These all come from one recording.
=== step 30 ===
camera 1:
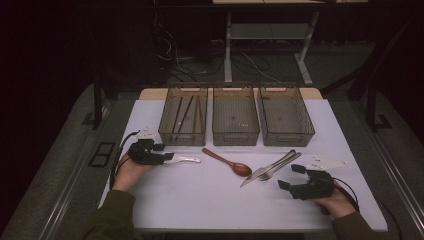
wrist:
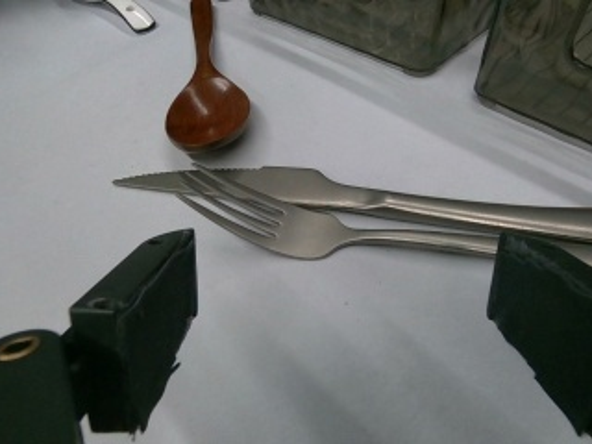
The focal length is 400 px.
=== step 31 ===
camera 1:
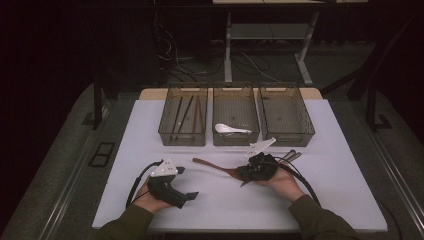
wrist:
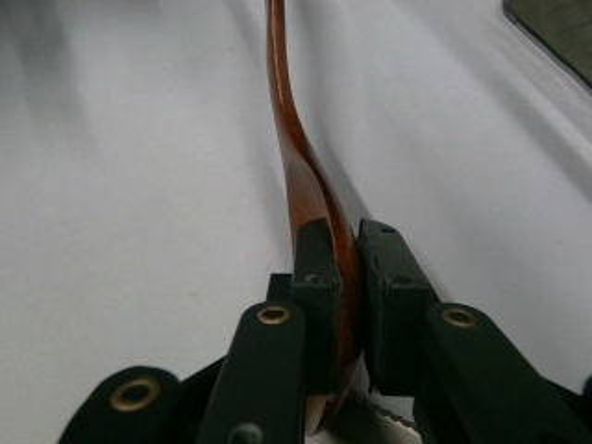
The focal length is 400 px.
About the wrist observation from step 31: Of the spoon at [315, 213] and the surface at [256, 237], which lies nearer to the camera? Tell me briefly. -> The spoon at [315, 213], by the look of it.
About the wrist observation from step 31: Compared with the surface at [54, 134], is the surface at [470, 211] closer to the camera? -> Yes.
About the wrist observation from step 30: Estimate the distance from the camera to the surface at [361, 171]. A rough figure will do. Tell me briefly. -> I'd say 17 cm.
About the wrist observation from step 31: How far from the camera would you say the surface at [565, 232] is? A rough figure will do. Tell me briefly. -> About 12 cm.
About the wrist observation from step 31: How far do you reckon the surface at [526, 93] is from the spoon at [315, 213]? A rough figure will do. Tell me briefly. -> roughly 10 cm
